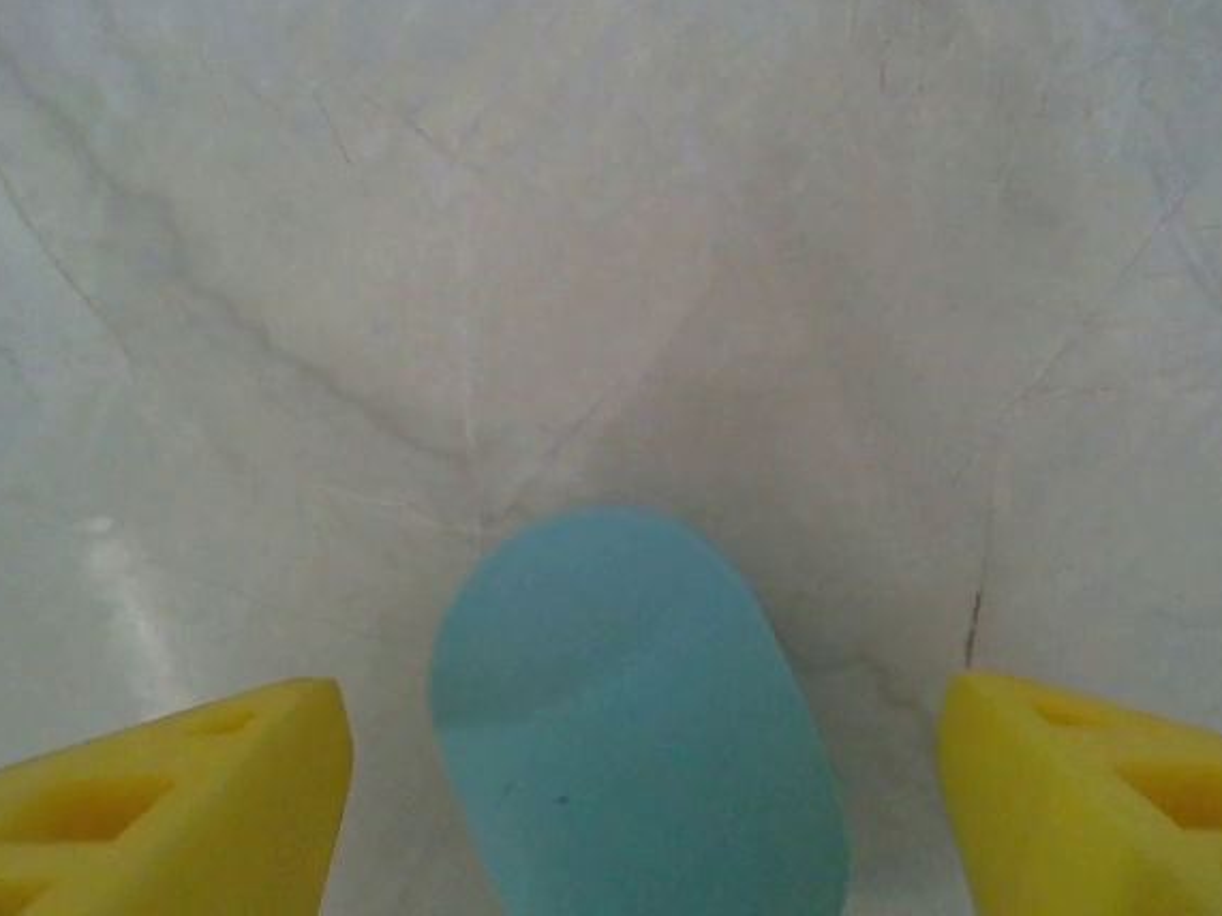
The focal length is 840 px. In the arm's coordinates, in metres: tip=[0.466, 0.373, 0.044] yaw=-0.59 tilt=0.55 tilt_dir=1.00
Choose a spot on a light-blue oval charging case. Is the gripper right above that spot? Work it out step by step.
Light-blue oval charging case: pixel (630, 743)
Going straight down, the gripper lands at: (641, 722)
Error right in the picture ≈ -0.002 m
Error up in the picture ≈ -0.003 m
Picture right, in the arm's axes = (cos(yaw), sin(yaw)) = (cos(-0.59), sin(-0.59)) = (0.831, -0.556)
Picture up, in the arm's axes = (-sin(yaw), cos(yaw)) = (0.556, 0.831)
Move = error right · picture right + error up · picture up = -0.002 · (0.831, -0.556) + (-0.003) · (0.556, 0.831) = (-0.003, -0.001) m
Goal = tip + move = (0.466, 0.373) + (-0.003, -0.001) = (0.463, 0.372) m
Length of the move = √((-0.003)² + (-0.001)²) = 0.003 m
Lined up (within 0.02 m)? 0.003 < 0.02, so yes
